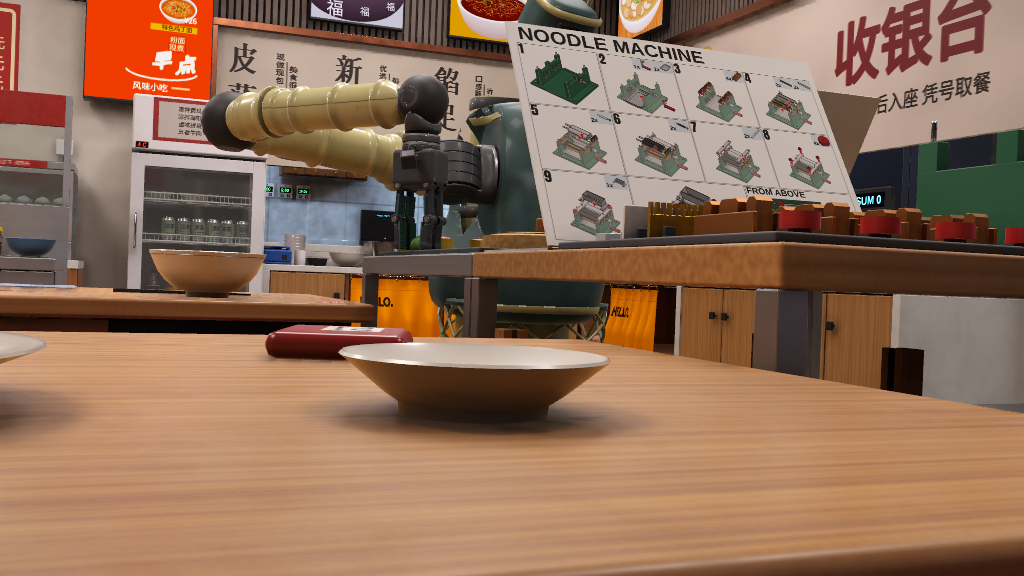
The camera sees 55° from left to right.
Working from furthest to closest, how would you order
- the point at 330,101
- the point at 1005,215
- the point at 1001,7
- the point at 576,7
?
the point at 1001,7 > the point at 576,7 > the point at 330,101 > the point at 1005,215

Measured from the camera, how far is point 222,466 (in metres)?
0.25

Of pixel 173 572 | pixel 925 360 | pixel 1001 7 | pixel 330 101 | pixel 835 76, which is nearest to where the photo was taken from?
pixel 173 572

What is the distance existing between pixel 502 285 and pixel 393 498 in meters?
1.97

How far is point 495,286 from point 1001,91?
301.0 cm

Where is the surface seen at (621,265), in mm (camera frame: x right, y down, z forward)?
(91, -19, 814)

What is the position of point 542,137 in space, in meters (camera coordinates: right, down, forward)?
(0.033, -0.162, 1.052)

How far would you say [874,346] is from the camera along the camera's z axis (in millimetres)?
3233

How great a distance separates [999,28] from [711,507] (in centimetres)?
382.9

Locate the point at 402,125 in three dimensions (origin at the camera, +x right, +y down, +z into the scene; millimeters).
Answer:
(-649, -964, 5800)

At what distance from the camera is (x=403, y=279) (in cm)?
570.4

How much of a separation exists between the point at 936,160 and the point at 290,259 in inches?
170.95

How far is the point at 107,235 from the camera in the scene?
522.8cm

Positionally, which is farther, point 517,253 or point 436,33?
point 436,33

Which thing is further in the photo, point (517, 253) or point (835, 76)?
point (835, 76)

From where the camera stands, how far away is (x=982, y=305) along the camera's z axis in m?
3.25

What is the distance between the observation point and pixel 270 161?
552.8cm

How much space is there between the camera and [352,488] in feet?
0.74

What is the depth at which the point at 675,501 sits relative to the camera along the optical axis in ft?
0.74

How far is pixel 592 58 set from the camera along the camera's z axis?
3.738 ft

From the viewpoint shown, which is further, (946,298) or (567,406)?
(946,298)

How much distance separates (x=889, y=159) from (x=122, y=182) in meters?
4.34

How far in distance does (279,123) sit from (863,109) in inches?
39.12
